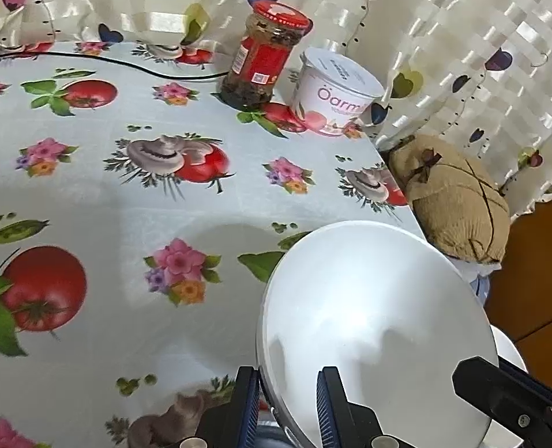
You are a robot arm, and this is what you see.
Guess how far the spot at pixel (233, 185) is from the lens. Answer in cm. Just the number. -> 33.4
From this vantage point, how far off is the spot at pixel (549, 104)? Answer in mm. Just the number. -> 617
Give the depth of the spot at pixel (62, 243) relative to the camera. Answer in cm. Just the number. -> 23.0
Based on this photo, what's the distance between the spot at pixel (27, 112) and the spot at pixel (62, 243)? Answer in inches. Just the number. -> 7.6
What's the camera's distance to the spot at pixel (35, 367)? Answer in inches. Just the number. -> 6.7
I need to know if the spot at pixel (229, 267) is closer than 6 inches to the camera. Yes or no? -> no
